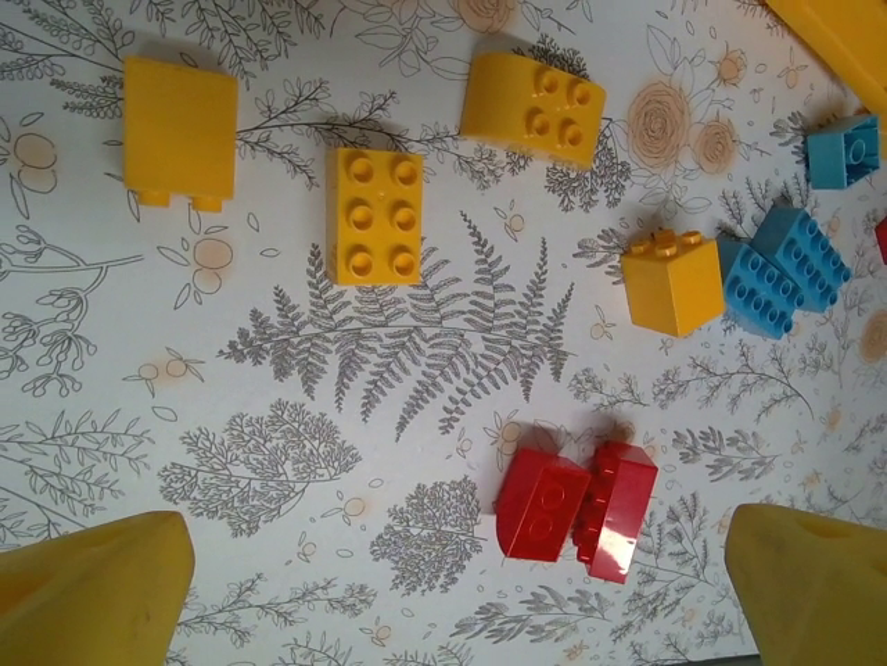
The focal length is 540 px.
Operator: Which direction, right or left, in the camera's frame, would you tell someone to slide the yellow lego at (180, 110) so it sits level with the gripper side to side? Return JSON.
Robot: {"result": "right"}
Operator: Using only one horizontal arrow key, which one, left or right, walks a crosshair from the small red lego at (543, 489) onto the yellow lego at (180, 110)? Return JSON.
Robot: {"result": "left"}
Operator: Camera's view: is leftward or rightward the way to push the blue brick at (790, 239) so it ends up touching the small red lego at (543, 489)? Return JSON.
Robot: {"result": "leftward"}
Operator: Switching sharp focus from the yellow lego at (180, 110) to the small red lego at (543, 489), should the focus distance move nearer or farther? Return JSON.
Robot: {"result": "farther"}
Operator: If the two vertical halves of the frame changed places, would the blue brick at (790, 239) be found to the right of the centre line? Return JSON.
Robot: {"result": "no"}
